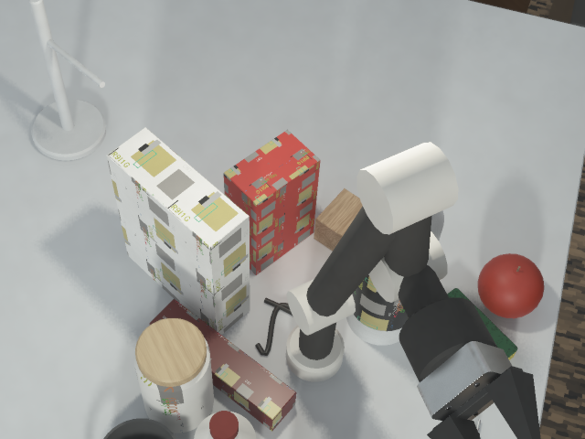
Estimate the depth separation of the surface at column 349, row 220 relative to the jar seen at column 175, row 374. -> about 0.8 feet
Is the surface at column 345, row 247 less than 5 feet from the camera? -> yes
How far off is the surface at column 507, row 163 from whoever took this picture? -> about 4.5 feet
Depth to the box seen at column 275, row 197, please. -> about 3.8 feet
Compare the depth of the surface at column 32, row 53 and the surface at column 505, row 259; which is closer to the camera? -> the surface at column 505, row 259
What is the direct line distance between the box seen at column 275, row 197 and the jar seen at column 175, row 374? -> about 0.8 feet
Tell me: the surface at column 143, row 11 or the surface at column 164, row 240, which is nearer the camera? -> the surface at column 164, row 240
